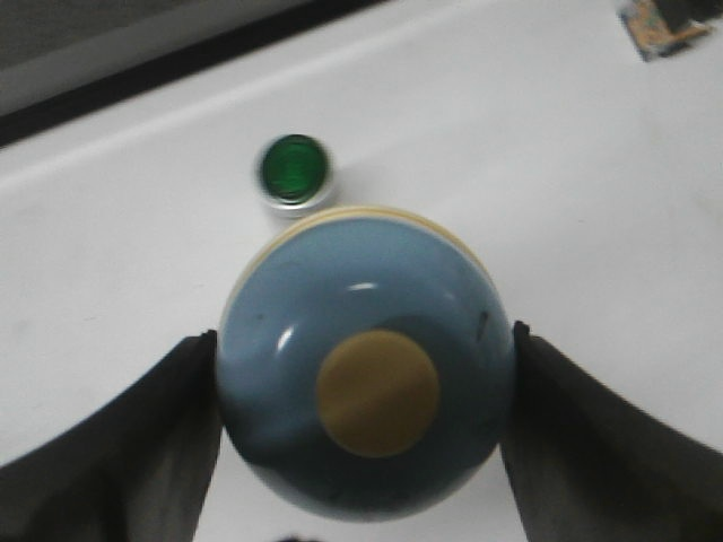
far object pixel (377, 113) vs pixel (611, 501)	pixel (377, 113)
pixel (618, 232) distance to camera (inches)	10.3
pixel (618, 232) → pixel (611, 501) length (inches)	8.3
foreground pick, pixel (384, 409) vs pixel (206, 282)	pixel (384, 409)
depth reading for pixel (124, 399) (inches)	3.5
measured depth of pixel (523, 342) (inches)	4.2
